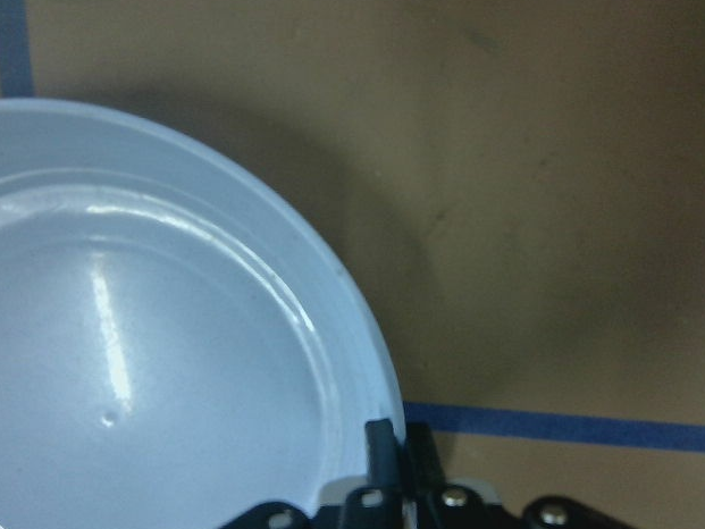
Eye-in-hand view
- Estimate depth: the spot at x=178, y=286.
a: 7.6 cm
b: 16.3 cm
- b
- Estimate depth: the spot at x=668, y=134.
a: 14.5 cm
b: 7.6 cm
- a
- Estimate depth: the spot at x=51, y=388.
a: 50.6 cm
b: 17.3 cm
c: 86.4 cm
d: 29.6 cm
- b
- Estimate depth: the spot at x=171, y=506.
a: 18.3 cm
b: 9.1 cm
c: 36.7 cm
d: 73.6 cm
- a
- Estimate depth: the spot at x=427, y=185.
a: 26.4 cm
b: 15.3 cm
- b
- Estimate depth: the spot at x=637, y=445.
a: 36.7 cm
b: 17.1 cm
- b
